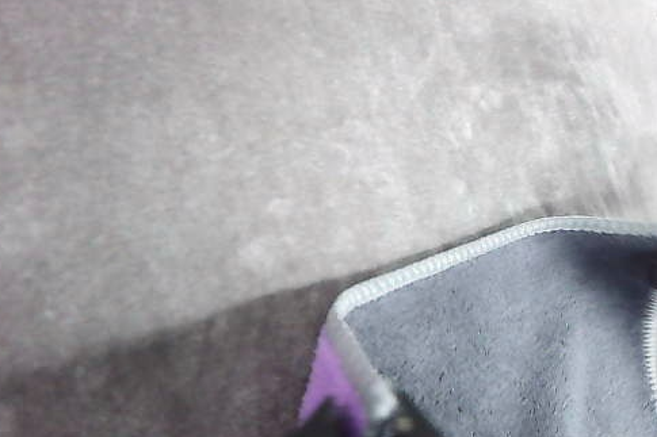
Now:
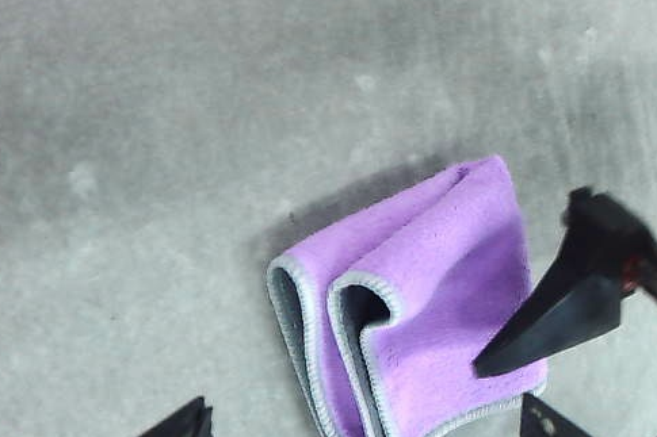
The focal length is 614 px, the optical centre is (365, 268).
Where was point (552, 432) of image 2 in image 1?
on the gripper
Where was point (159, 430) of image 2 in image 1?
on the gripper
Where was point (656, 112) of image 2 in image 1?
out of view
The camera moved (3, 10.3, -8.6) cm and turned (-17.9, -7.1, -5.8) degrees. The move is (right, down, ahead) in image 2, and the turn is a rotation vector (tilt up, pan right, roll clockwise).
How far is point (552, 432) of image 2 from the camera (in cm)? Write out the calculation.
Match in image 1: it moves with the camera, so can't triangulate
Depth by eye: about 10.8 cm
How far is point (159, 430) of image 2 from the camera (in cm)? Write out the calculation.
Match in image 1: it moves with the camera, so can't triangulate
Depth by eye: about 10.7 cm
